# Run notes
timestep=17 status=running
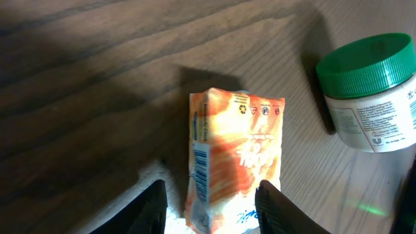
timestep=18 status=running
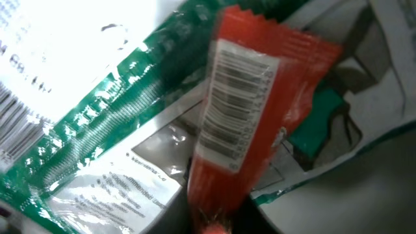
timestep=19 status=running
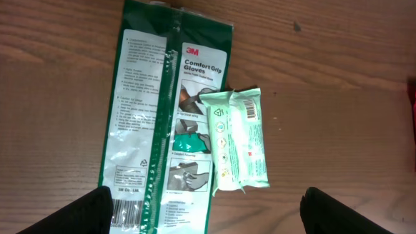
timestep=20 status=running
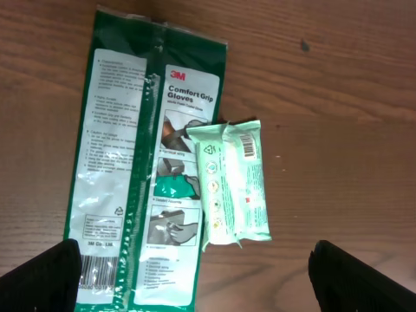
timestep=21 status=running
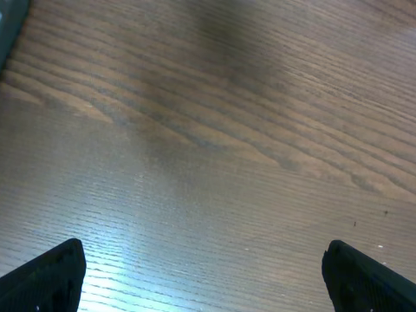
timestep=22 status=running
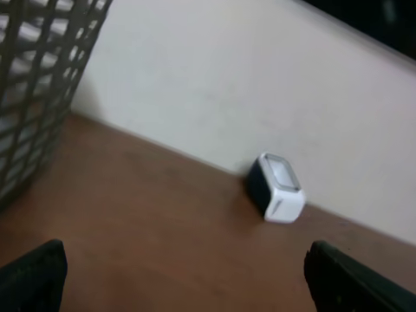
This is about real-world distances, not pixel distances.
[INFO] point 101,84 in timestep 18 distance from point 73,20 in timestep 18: 2.0 cm.
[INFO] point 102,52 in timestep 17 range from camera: 9.7 cm.
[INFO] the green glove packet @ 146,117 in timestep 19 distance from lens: 27.2 cm.
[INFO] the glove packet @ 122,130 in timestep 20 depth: 26.7 cm.
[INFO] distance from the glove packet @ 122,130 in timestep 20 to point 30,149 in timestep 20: 8.5 cm.
